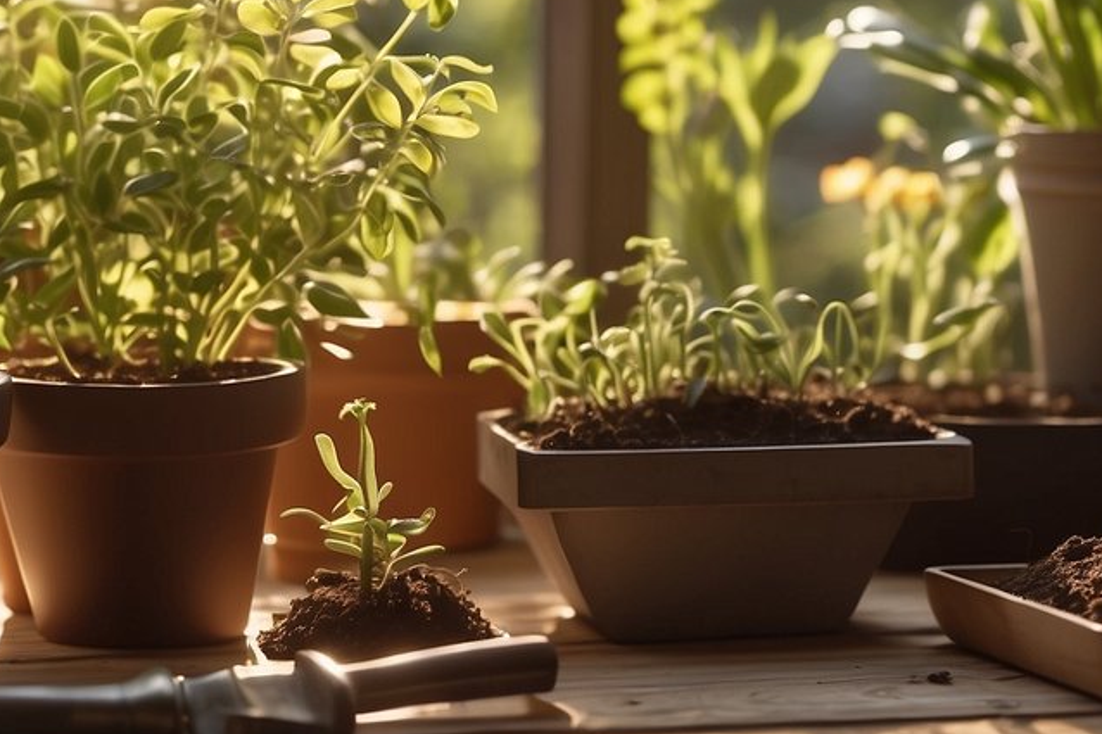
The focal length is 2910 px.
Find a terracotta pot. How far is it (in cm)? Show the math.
Location: (715, 525)
Edge pixels: (524, 531), (968, 493)
Size in the image = sqrt((968 - 524)**2 + (531 - 493)**2) = 446 px
Actual size ~ 18.2 cm
Depth = focal length * actual size / size in the image = 2910 * 18.2 / 446 = 118.7 cm
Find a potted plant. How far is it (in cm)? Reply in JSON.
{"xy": [192, 246], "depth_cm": 116.8}
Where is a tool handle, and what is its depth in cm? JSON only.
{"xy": [6, 721], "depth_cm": 101.2}
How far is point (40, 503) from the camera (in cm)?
115.8
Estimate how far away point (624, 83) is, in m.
1.490
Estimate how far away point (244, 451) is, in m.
1.155
